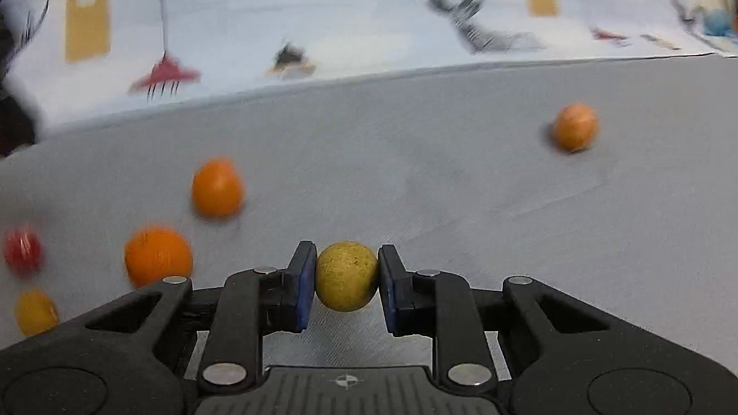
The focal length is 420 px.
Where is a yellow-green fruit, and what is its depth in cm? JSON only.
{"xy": [347, 274], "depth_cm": 12.1}
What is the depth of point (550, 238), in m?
0.225
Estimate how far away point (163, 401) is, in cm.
4.8
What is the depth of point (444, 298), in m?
0.086
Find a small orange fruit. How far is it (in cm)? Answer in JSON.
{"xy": [155, 254], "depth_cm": 19.0}
